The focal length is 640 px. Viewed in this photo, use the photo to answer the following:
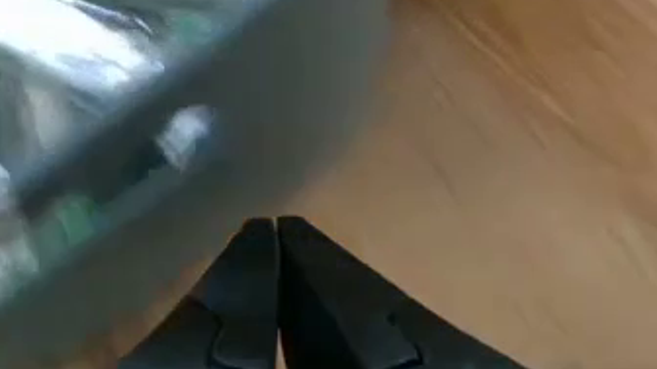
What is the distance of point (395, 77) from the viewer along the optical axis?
144 mm

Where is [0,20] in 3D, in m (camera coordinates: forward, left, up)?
(0.112, 0.064, 0.032)

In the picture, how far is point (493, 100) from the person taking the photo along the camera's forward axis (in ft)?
0.454

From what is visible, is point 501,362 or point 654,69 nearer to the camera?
point 501,362

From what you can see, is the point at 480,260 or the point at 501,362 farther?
the point at 480,260

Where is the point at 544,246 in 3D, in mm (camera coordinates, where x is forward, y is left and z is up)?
(127, -40, -11)

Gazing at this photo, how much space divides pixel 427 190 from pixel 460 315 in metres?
0.025

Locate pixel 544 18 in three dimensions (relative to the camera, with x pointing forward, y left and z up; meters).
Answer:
(0.142, -0.046, 0.036)

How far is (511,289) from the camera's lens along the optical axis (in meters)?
0.126

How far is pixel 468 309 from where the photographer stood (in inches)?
4.97

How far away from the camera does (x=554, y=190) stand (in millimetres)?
130

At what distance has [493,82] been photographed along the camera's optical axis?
139 millimetres

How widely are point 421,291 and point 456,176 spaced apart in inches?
0.97

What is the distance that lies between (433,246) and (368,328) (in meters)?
0.064

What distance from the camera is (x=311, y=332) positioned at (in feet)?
0.266

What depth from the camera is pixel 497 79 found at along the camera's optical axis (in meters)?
0.140

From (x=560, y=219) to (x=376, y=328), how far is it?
71mm

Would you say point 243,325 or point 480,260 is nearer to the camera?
point 243,325

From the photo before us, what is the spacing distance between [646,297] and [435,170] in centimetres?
4.2

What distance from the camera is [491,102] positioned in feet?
0.453

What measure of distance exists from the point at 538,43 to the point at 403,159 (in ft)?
0.124
